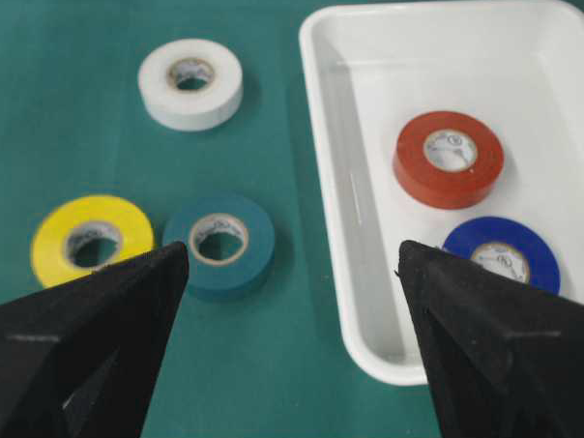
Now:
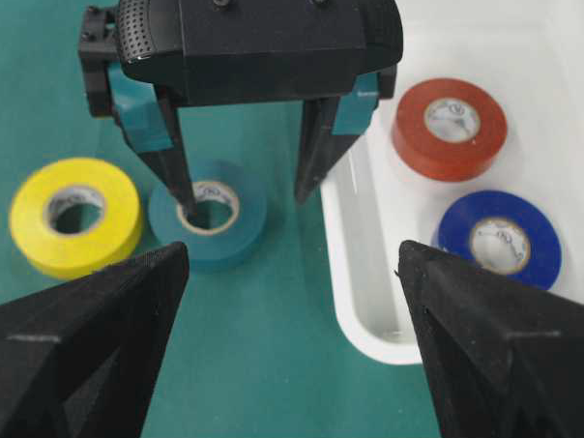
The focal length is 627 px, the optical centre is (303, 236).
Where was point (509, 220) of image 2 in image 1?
[508, 245]
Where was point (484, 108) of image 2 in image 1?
[481, 139]
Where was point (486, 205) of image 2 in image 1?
[486, 231]
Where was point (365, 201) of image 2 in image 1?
[369, 230]
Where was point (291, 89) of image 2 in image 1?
moved
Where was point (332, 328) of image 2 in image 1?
[339, 351]
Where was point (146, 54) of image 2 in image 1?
moved
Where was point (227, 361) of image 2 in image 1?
[239, 386]
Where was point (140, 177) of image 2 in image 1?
[154, 210]
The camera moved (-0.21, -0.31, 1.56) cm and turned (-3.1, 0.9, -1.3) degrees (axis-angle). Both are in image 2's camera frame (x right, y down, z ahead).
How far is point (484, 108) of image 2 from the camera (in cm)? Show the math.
Match in image 1: (481, 139)
Lens distortion: small
Corrected for the turn = (481, 139) rotated by (3.1, -0.9, 1.3) degrees = (475, 108)
Parallax in x = 475 - 484 = -9 px, too small to triangulate
Depth: about 41.1 cm
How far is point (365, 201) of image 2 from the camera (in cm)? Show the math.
Match in image 1: (369, 230)
Lens distortion: small
Corrected for the turn = (369, 230) rotated by (3.1, -0.9, 1.3) degrees = (360, 197)
Parallax in x = 360 - 365 = -5 px, too small to triangulate
Depth: about 39.4 cm
